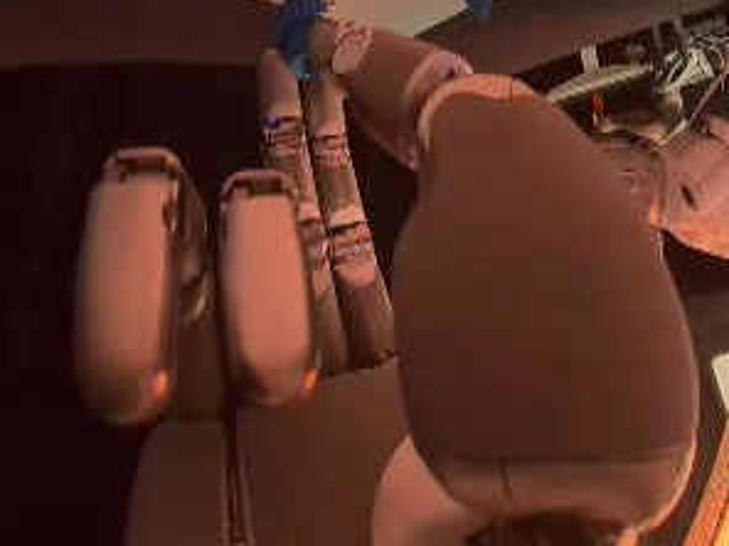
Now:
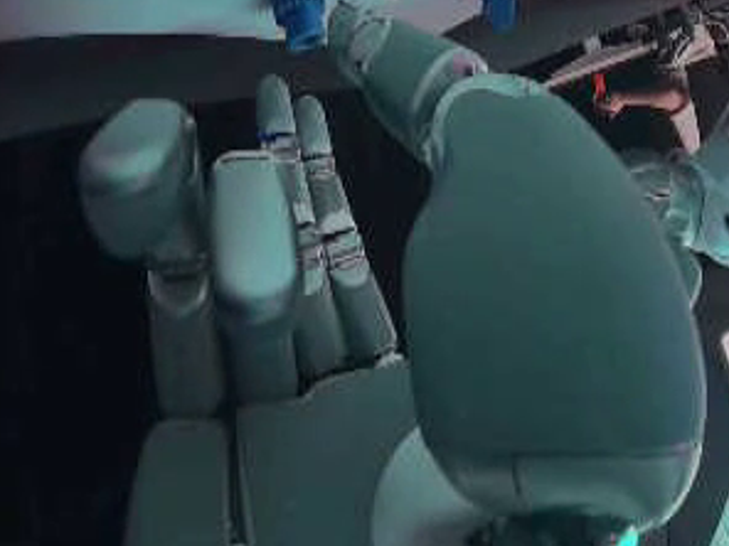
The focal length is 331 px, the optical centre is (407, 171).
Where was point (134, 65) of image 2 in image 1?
[189, 15]
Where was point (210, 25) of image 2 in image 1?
out of view
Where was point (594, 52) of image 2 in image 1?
[593, 71]
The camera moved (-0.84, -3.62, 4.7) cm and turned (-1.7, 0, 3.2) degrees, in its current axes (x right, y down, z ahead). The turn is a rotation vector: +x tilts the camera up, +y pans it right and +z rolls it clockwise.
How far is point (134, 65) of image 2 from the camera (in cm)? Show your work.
Same point in image 1: (189, 15)
Lens distortion: too large to triangulate
Estimated depth ≈ 13.1 cm
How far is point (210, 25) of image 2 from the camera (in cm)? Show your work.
Same point in image 1: out of view, so can't triangulate
Estimated depth ≈ 12.7 cm
